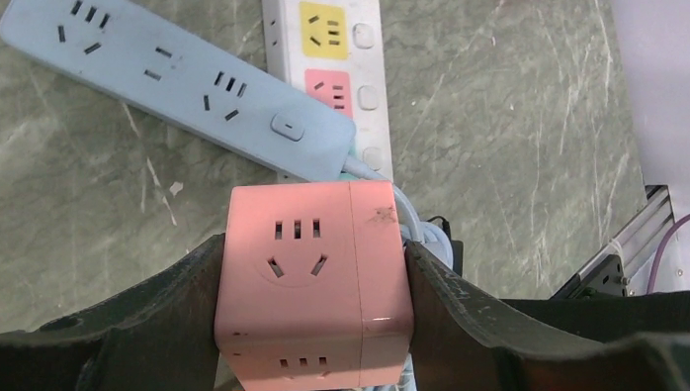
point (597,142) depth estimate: 53 cm
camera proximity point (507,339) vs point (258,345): point (507,339)
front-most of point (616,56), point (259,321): point (259,321)
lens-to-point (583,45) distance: 51 cm
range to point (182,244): 25 cm
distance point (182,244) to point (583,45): 51 cm
